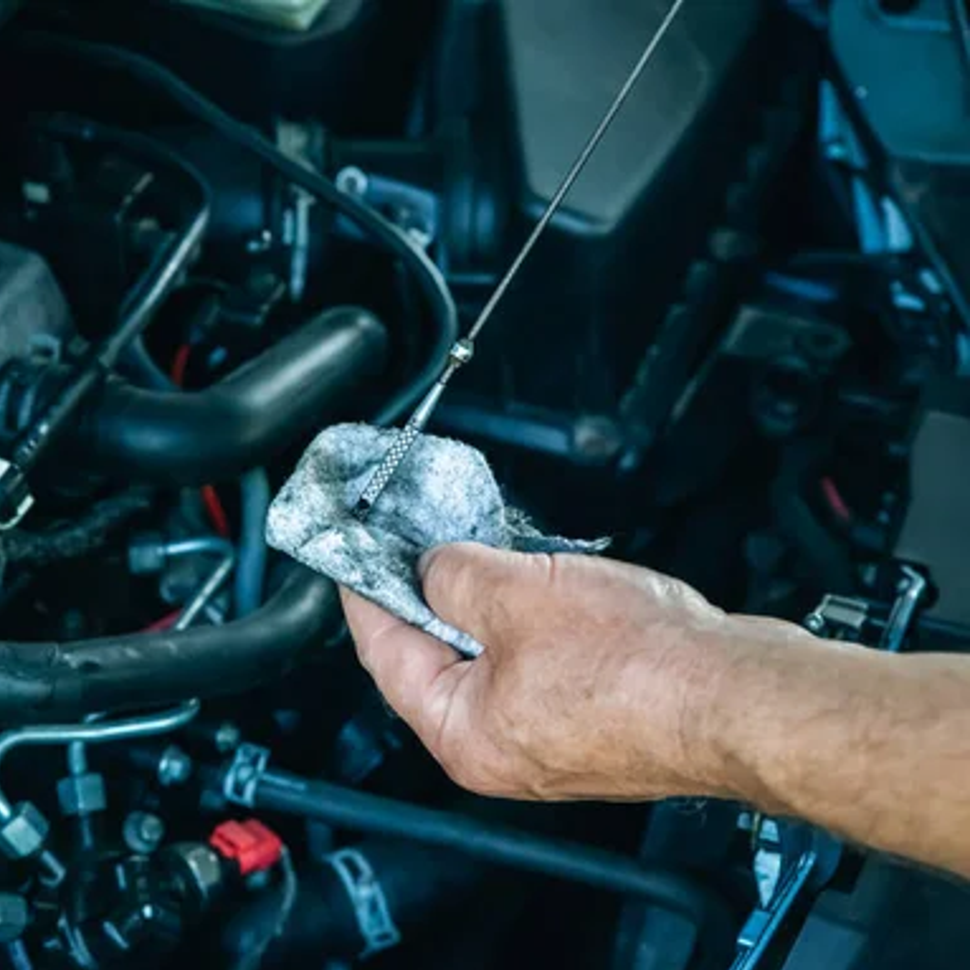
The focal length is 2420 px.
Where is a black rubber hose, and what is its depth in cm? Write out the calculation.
Position in the image: (510, 852)
Edge pixels: (262, 776), (733, 928)
Size in pixels = √((733 - 262)² + (928 - 776)²) = 495 px
Actual size ≈ 24.0 cm
Distance from the camera = focal length · actual size / size in pixels = 2420 · 24.0 / 495 = 117.3 cm
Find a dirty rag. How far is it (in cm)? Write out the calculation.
Position in the image: (398, 520)
Edge pixels: (274, 500), (601, 548)
Size in pixels = √((601 - 274)² + (548 - 500)²) = 331 px
Actual size ≈ 13.6 cm
Distance from the camera = focal length · actual size / size in pixels = 2420 · 13.6 / 331 = 99.4 cm
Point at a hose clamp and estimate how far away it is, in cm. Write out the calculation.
Position in the image: (365, 900)
Edge pixels: (345, 847), (386, 948)
Size in pixels = √((386 - 345)² + (948 - 847)²) = 109 px
Actual size ≈ 5.4 cm
Distance from the camera = focal length · actual size / size in pixels = 2420 · 5.4 / 109 = 119.9 cm
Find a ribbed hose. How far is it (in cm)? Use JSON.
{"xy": [110, 664], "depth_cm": 112.2}
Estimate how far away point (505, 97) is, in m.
1.35
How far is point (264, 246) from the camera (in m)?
1.40
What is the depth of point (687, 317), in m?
1.44
